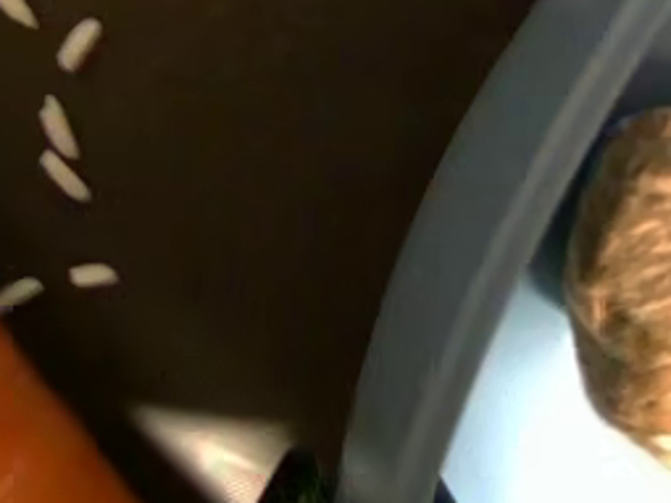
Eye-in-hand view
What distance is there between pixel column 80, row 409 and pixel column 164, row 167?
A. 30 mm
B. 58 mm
A
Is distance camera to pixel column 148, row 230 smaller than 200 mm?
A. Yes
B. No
A
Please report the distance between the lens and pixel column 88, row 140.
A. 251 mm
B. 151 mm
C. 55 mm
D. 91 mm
D
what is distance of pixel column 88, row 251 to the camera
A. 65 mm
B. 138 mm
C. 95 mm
C
